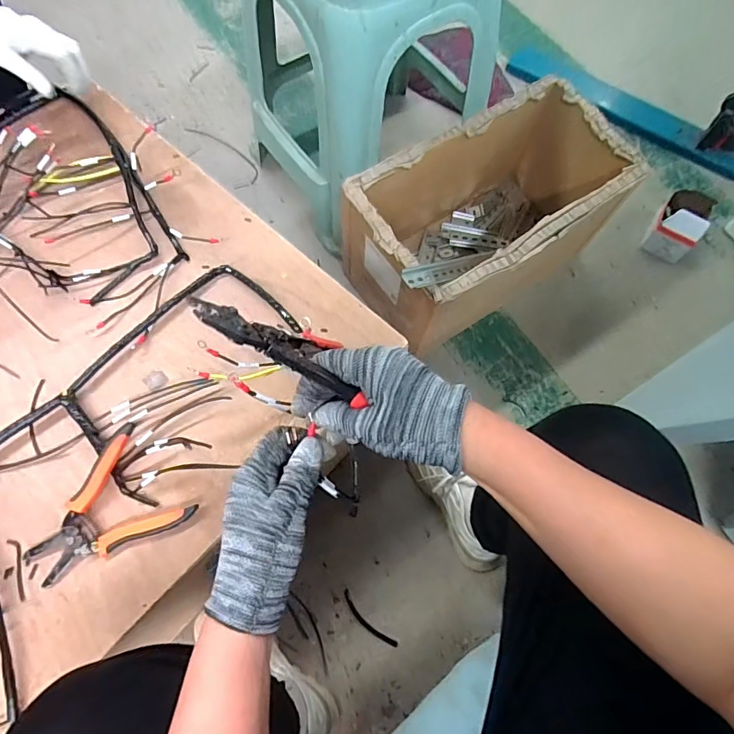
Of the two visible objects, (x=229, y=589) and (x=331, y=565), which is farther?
(x=331, y=565)

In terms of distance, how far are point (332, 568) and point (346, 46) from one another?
0.764 m

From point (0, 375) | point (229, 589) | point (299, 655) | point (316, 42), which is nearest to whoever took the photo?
point (229, 589)

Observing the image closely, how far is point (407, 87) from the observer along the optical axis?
1.141 m

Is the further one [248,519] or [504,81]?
[504,81]

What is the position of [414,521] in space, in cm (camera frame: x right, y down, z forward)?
(8.1, 26.0, 79.5)

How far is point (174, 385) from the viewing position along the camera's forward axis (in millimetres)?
547

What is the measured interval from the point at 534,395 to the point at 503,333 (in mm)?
133

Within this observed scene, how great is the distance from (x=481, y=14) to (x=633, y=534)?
2.460ft

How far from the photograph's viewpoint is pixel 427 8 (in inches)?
24.66

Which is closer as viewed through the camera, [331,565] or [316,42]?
[316,42]

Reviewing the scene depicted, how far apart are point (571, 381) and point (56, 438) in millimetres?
842

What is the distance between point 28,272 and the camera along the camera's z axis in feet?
1.902

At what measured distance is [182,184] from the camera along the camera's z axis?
645 millimetres

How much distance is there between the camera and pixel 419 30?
0.652 meters

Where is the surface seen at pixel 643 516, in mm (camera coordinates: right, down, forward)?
(173, 94, 296)

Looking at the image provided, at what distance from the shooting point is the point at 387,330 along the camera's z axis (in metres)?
0.582

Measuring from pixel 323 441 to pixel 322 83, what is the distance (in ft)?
1.900

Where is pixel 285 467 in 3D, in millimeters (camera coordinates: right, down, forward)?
(-59, 73, 344)

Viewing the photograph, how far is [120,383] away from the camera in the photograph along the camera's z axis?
0.547 metres

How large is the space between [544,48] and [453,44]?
0.238 meters

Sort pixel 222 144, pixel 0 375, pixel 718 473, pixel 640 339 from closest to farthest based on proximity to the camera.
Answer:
pixel 0 375 < pixel 718 473 < pixel 640 339 < pixel 222 144

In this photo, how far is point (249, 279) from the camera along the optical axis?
0.605 meters
